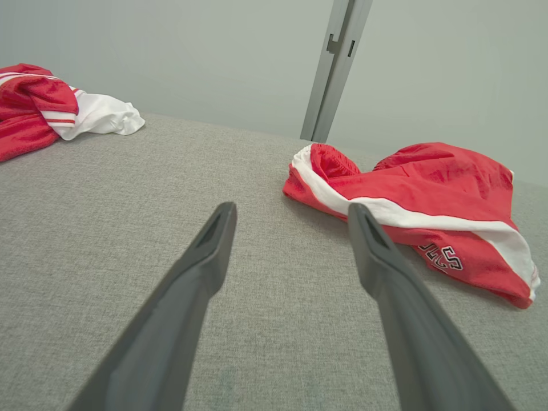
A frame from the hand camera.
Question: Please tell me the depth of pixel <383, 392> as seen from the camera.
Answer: about 166 mm

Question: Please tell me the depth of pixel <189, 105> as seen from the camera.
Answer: about 682 mm

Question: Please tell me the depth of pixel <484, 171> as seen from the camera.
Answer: about 295 mm

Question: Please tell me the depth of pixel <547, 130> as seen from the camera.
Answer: about 753 mm

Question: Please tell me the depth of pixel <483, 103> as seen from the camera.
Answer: about 699 mm

